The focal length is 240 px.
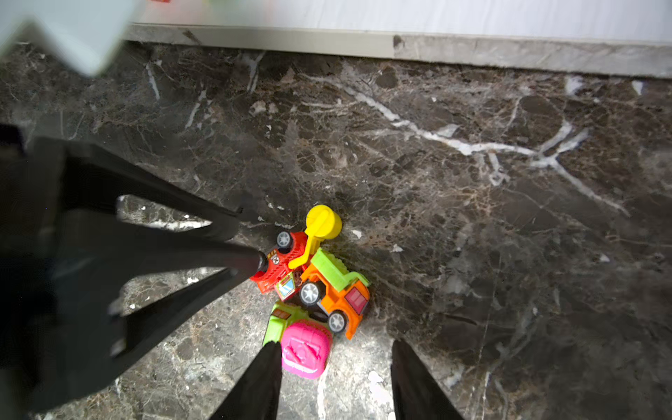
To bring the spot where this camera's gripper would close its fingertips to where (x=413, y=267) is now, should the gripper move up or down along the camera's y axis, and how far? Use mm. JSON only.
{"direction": "up", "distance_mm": 19}

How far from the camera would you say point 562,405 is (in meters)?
0.127

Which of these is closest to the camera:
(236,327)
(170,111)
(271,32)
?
(271,32)

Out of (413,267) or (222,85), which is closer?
(413,267)

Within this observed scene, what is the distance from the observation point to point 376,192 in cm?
17.1

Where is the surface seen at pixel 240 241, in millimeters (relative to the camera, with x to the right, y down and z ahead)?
(-76, 20, 196)

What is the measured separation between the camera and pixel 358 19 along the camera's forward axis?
0.390 feet

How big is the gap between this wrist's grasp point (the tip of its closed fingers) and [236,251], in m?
0.064

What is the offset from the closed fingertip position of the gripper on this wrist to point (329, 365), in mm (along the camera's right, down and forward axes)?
(-3, 46, 67)

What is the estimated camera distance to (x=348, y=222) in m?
0.173

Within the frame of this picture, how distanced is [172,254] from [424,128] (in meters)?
0.165

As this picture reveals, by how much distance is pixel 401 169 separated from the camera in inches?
6.62

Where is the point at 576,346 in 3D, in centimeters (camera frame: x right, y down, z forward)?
(13.4, 6.7, 12.9)

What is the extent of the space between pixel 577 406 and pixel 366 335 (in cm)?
11.5

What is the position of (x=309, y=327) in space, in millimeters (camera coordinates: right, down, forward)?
(-13, 62, 140)

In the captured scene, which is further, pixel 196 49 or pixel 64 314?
pixel 196 49

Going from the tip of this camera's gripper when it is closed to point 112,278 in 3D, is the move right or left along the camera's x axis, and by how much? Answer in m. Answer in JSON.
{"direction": "left", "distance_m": 0.071}

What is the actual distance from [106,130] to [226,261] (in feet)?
0.887

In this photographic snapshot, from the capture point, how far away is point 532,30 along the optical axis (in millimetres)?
96

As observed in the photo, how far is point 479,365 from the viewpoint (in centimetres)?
13.9

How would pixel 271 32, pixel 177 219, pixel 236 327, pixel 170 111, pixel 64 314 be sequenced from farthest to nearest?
pixel 170 111, pixel 177 219, pixel 236 327, pixel 271 32, pixel 64 314

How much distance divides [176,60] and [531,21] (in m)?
0.299

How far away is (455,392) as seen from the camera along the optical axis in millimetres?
141

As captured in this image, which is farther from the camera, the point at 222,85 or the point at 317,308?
the point at 222,85

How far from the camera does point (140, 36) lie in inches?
7.03

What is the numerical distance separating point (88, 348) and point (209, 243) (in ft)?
0.163

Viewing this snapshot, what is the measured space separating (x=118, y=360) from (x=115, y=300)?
3.0cm
